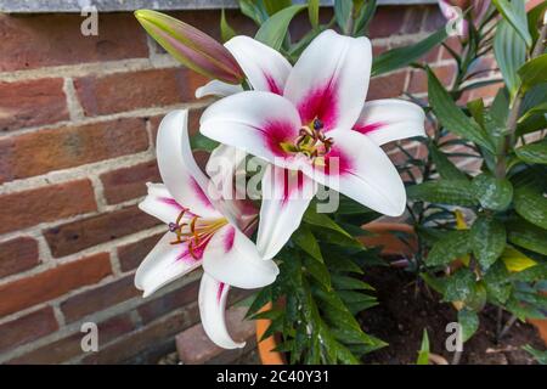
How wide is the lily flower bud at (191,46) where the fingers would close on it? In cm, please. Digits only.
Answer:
2.8
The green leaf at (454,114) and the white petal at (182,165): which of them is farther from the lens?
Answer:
green leaf
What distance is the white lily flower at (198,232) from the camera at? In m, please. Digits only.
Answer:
0.487
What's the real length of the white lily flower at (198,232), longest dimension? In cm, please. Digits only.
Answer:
19.4
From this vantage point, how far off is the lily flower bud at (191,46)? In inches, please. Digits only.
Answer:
17.3
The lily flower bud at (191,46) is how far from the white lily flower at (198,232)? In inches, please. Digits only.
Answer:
6.0
